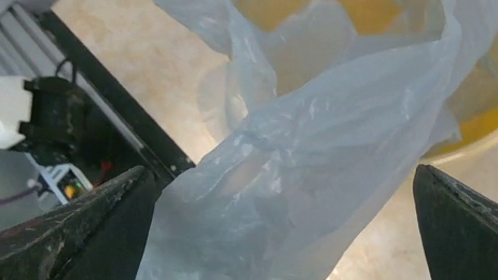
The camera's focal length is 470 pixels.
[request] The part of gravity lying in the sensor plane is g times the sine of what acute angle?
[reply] ~24 degrees
